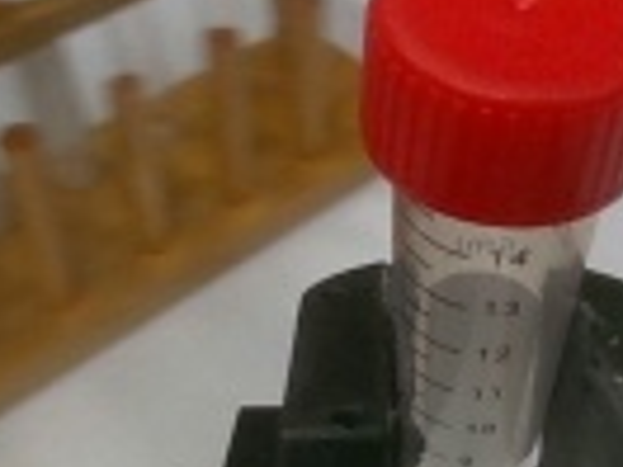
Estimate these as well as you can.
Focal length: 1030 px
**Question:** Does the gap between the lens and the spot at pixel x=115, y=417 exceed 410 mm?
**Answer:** no

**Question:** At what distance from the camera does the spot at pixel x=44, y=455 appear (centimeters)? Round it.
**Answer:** 27 cm

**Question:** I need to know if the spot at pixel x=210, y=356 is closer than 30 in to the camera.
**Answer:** yes

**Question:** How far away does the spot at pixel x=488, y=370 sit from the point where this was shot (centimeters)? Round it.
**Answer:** 8 cm

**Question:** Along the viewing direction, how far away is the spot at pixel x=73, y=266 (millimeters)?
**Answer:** 280 mm

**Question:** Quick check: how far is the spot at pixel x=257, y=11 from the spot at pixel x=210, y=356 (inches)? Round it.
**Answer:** 7 in

